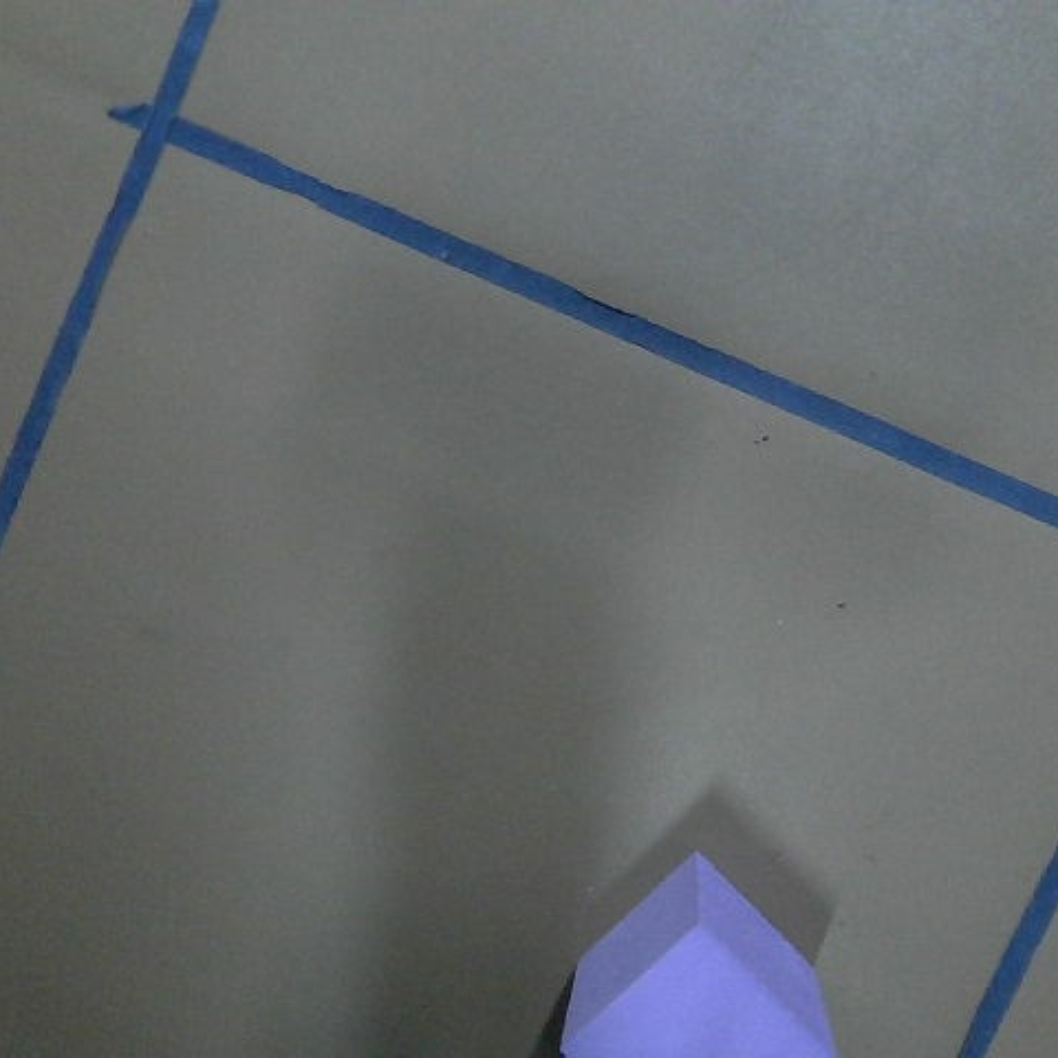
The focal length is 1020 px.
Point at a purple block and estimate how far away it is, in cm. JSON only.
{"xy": [697, 979], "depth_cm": 30.6}
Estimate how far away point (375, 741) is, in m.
0.367
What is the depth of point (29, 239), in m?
0.363
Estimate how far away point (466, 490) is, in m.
0.361
